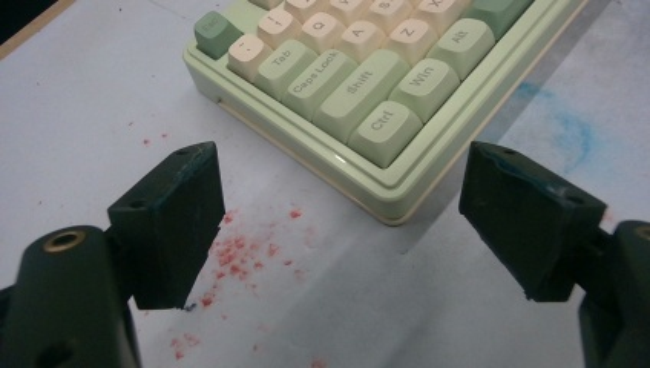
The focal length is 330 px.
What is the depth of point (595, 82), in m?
0.13
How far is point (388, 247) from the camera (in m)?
0.13
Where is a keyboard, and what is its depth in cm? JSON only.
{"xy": [368, 82], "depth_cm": 12.6}
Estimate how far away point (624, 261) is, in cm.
6.1
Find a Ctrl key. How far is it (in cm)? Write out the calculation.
Pixel: (391, 126)
Edges: (365, 155), (406, 108)
Size in the image = sqrt((406 - 365)^2 + (155 - 108)^2) = 62 px
Real size ≈ 2.2 cm
Distance = focal length * real size / size in the image = 330 * 2.2 / 62 = 11.7 cm
